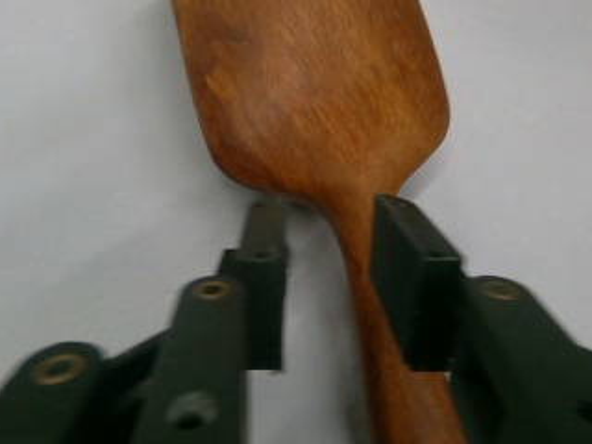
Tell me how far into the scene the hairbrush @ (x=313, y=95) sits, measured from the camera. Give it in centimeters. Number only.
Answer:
10.2
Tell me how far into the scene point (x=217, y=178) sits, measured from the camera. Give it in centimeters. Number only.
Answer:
14.8
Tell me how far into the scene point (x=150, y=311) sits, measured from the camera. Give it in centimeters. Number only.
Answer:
13.0
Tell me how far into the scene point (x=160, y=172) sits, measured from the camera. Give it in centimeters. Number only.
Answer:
14.5
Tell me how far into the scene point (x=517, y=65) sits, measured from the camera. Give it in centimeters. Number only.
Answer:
18.4
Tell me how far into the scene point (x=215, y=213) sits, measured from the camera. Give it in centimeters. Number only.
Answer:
14.3
